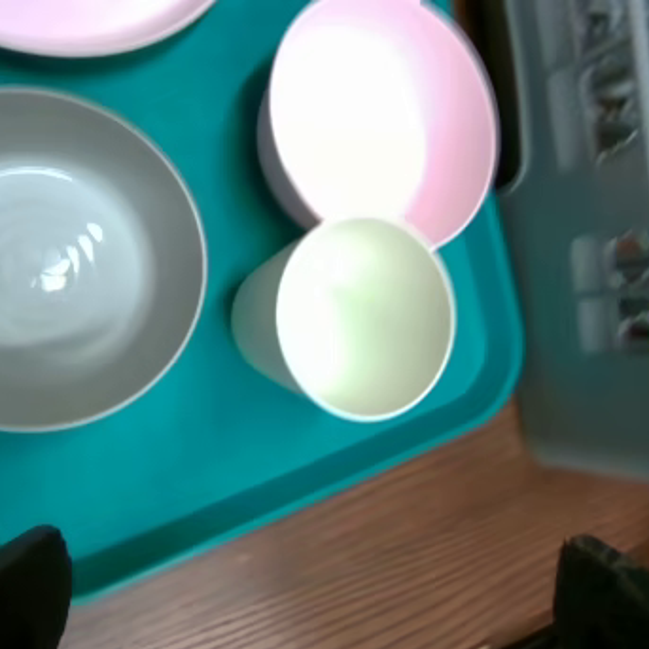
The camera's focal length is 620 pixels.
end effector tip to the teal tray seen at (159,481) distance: 199 millimeters
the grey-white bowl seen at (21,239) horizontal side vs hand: left
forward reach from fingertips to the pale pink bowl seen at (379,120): 270 millimeters
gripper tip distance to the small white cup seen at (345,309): 209 millimeters
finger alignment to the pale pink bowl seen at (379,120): right by 33 millimeters, up by 35 millimeters
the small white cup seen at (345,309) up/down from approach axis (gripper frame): down by 45 millimeters
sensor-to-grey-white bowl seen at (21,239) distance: 251 millimeters
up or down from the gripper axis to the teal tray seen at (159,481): down
